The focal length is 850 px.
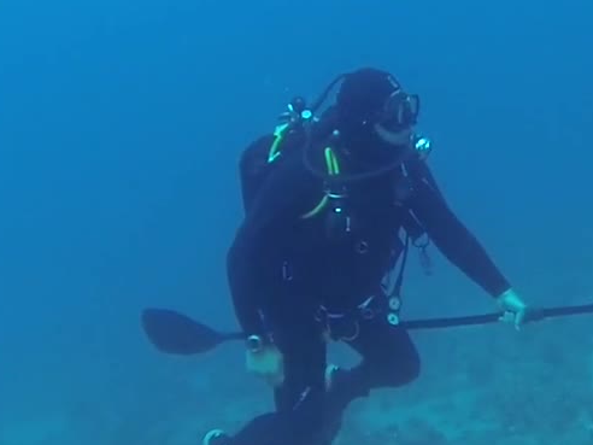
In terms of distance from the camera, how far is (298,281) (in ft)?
18.1

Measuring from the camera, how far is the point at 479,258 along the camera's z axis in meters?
6.00

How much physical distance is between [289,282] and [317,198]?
0.62m

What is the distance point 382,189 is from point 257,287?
977mm

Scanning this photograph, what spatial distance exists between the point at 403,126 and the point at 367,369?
1.93 metres

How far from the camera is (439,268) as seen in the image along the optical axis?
98.8 ft

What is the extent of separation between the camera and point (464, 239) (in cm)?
596

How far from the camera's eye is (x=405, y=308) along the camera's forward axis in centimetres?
2294

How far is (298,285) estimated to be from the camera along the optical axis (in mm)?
5510

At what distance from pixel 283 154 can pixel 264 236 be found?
63 cm

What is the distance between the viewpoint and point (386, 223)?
17.8ft

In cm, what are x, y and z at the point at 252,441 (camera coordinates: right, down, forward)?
(-28, 146, 579)

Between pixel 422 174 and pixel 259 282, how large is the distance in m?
1.31

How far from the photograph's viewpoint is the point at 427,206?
227 inches

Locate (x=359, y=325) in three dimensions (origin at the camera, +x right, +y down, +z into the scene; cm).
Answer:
(44, 70, 585)

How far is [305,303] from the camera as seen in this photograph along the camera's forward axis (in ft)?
18.2

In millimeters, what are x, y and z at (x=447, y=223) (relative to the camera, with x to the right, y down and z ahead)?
(1048, 9, 5842)

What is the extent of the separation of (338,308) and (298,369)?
0.47 m
